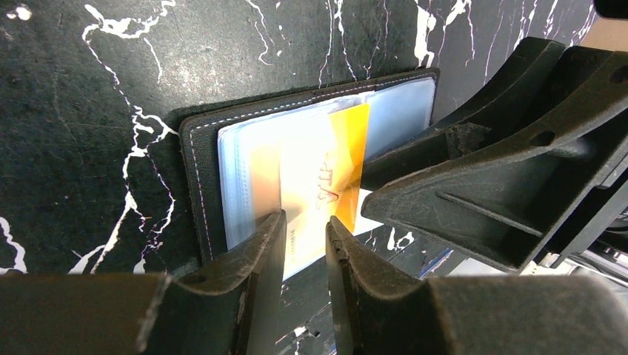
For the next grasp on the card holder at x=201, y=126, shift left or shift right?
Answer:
Left
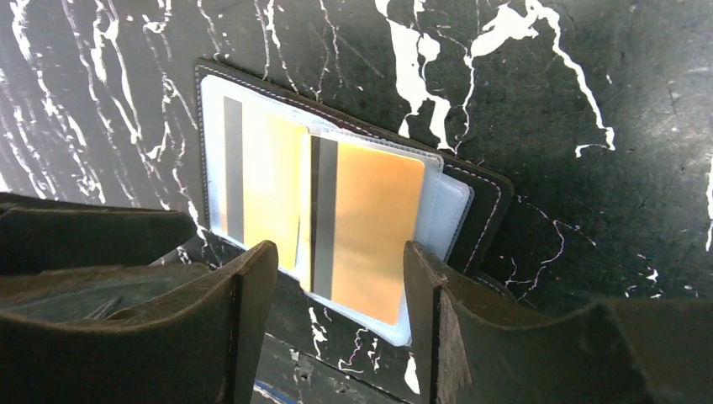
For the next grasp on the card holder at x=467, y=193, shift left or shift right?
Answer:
Right
